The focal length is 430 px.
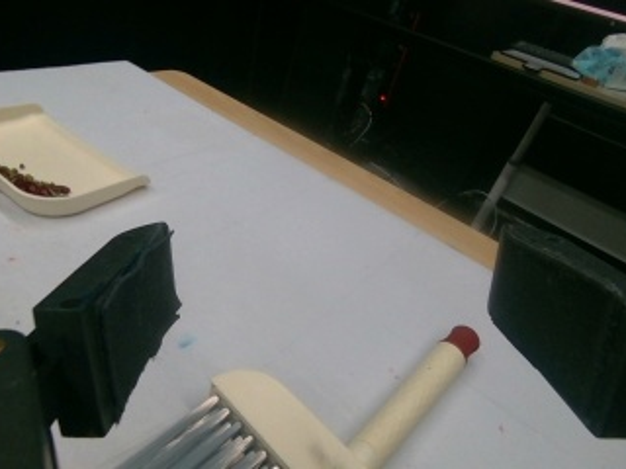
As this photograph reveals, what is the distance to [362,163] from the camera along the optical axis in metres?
2.075

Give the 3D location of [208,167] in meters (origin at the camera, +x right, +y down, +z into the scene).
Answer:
(-0.111, -0.071, 0.446)

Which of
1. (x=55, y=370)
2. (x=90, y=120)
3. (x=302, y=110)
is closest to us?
(x=55, y=370)

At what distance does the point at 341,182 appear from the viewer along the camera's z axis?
1.721 feet

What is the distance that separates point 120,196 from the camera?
36.3cm

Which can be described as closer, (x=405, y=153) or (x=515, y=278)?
(x=515, y=278)

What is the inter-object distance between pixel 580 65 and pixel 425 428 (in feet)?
4.007

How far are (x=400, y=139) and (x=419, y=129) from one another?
0.124m

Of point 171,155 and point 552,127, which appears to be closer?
point 171,155

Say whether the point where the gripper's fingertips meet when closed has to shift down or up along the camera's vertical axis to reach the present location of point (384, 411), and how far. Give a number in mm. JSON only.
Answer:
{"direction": "down", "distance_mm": 93}

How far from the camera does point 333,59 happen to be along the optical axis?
1.522 metres

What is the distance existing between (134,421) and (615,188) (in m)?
1.637

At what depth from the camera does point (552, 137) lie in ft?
4.772

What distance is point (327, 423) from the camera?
246mm

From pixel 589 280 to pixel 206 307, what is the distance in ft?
0.833

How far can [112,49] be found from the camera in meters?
1.119

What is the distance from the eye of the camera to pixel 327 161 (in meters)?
0.563

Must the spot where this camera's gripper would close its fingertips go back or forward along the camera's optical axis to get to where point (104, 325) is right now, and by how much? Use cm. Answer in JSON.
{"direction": "back", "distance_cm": 4.6}

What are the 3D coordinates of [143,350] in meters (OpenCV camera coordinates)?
(-0.034, 0.023, 0.083)

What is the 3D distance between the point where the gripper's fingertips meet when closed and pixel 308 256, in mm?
253

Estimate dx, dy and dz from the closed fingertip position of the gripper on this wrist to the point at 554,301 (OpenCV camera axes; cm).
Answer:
(4.1, 0.4, -3.0)

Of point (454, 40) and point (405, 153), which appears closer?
point (454, 40)

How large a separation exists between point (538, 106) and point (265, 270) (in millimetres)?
1456

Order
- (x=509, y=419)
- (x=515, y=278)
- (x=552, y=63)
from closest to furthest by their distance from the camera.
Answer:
1. (x=515, y=278)
2. (x=509, y=419)
3. (x=552, y=63)

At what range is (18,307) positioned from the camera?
256 millimetres

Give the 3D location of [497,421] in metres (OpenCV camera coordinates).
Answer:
(0.119, 0.121, 0.278)

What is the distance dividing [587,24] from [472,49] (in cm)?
43.7
